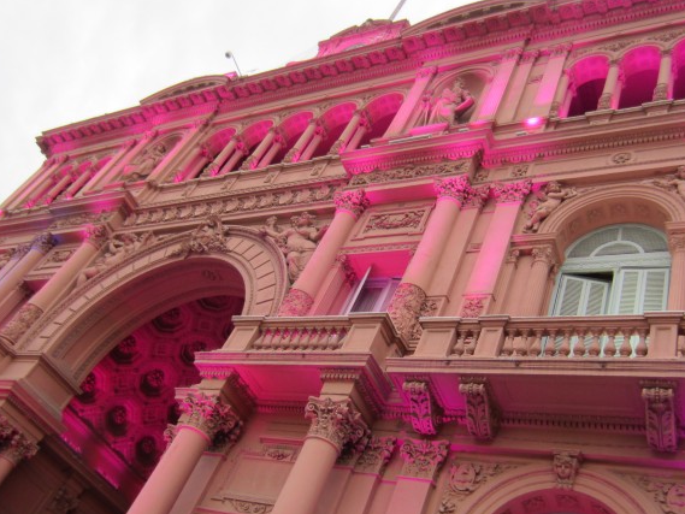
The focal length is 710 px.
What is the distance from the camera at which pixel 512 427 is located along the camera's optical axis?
10412mm

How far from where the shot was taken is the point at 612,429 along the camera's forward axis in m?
9.64

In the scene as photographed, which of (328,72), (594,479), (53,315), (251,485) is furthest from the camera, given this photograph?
(328,72)

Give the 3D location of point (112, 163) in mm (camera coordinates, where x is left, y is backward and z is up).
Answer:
(8249, -26027, 3354)

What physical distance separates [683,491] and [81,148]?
26.2 m

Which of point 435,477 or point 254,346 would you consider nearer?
point 435,477

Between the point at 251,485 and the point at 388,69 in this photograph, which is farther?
the point at 388,69

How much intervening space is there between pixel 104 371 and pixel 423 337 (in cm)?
1436

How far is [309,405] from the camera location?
11.1m

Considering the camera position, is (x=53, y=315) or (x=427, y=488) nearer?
(x=427, y=488)

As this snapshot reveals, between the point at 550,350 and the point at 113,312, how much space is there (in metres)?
13.1

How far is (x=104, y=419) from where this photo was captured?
2297 centimetres

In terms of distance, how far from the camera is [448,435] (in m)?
10.8

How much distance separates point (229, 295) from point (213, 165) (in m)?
5.52

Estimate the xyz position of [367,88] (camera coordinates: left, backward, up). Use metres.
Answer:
(-0.79, -21.91, 5.14)

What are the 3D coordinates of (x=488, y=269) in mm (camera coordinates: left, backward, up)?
(-2695, -12952, -223)

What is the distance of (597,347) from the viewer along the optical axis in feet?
32.0

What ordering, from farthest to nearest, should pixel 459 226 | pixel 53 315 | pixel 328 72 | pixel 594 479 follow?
pixel 328 72 > pixel 53 315 > pixel 459 226 > pixel 594 479

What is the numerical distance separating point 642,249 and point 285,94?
14.5m

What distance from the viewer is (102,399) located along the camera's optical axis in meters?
22.6

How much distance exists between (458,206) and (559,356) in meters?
5.56

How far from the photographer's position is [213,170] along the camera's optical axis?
894 inches

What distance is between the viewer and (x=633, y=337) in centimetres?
960
